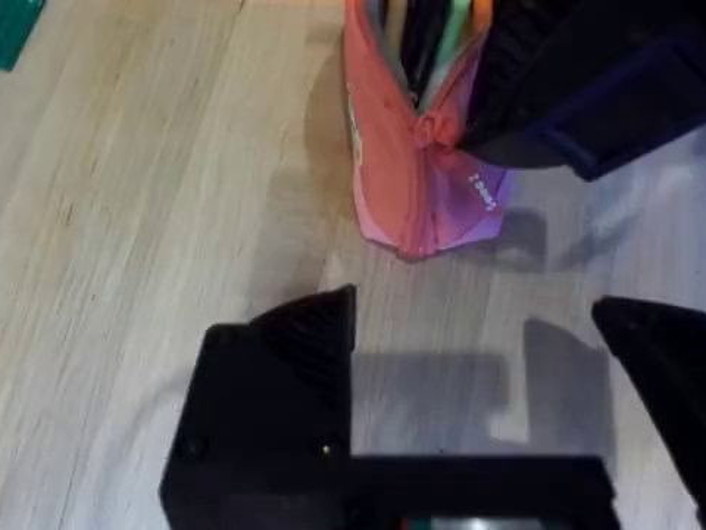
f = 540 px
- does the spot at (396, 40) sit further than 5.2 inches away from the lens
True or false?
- true
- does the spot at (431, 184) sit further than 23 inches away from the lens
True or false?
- false
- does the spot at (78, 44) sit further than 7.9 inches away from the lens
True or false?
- true
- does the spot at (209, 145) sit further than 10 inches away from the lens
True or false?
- true
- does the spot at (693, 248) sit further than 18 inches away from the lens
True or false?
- false
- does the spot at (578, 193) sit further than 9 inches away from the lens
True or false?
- true
